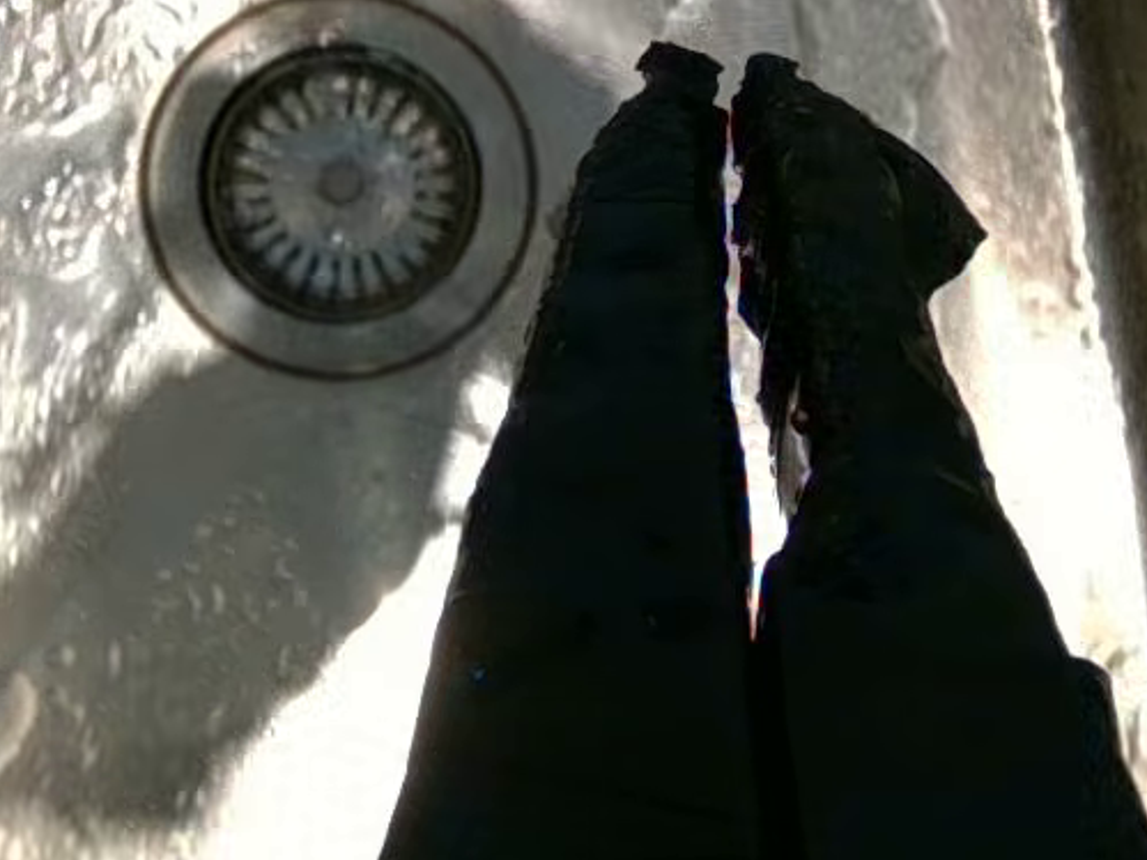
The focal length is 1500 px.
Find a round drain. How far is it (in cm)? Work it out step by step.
Position in the image: (336, 136)
Opposite edges: (145, 185), (532, 185)
Size in pixels = 532 - 145 = 387 px
Physical size ≈ 11.1 cm
Depth = focal length * physical size / size in pixels = 1500 * 11.1 / 387 = 43.0 cm
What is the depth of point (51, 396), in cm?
42.5
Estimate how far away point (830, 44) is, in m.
0.453
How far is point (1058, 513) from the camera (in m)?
0.457
